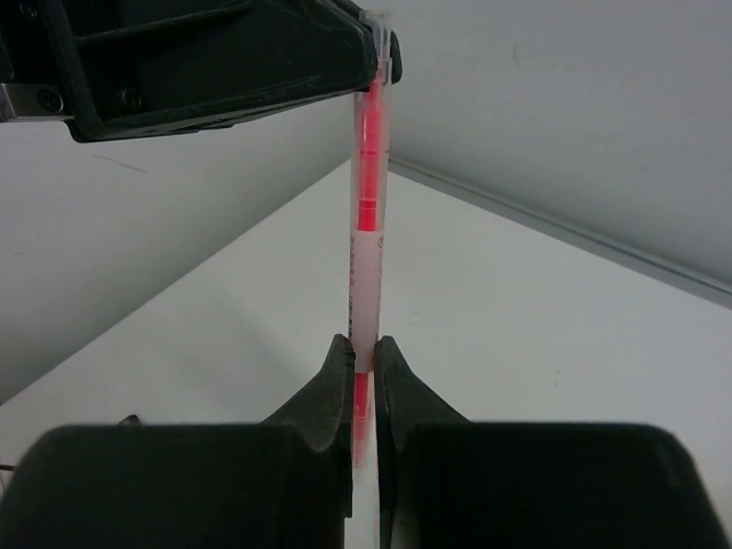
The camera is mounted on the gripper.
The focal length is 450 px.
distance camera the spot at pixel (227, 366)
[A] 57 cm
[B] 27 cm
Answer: [A] 57 cm
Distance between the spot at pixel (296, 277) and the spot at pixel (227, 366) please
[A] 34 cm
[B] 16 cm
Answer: [B] 16 cm
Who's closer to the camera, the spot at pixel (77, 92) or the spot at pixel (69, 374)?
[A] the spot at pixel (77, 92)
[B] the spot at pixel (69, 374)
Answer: [A] the spot at pixel (77, 92)
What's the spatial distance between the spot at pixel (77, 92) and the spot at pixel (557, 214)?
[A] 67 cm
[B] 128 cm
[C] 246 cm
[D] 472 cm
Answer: [A] 67 cm
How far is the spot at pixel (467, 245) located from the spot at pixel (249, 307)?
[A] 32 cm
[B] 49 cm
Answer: [A] 32 cm
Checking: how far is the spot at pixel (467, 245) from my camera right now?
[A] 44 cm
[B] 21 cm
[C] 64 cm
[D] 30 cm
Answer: [C] 64 cm
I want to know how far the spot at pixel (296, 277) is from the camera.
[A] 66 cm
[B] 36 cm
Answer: [A] 66 cm
